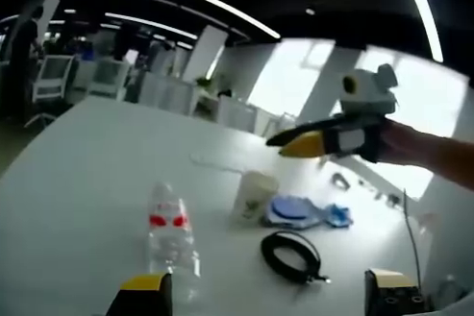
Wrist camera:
**is the paper cup at (259, 186) over 9 cm wide
1) Yes 2) No**
2

**how long is the paper cup at (259, 186)
1) 5 cm 2) 9 cm 3) 3 cm 4) 1 cm**
2

**What depth would a depth sensor at the camera report for the bottle at (173, 255)?
1) 17 cm 2) 36 cm 3) 8 cm 4) 4 cm**
1

**Measure the straight-line distance from the paper cup at (259, 186) to the bottle at (173, 255).
1) 19 cm 2) 10 cm 3) 36 cm 4) 5 cm**
1

